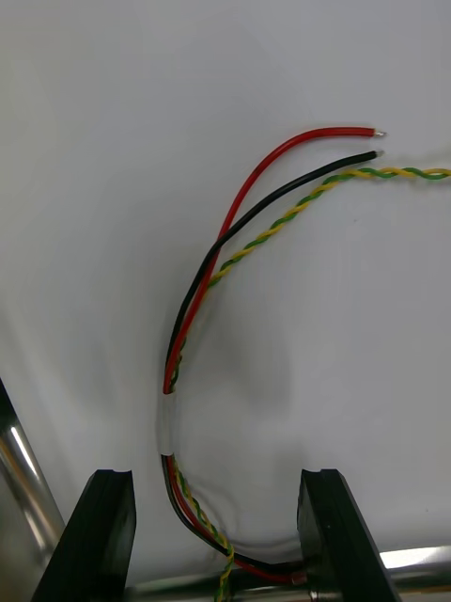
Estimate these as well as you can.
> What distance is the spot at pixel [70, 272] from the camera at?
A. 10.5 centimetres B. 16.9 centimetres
A
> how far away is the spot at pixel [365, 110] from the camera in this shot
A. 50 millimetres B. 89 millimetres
B
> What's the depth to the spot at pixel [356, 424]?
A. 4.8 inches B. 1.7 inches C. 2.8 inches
A
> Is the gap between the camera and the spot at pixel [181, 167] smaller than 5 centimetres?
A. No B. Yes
A
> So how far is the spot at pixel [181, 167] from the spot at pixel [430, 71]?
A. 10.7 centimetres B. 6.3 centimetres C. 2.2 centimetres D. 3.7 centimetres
B
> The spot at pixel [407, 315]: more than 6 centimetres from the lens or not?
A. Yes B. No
A
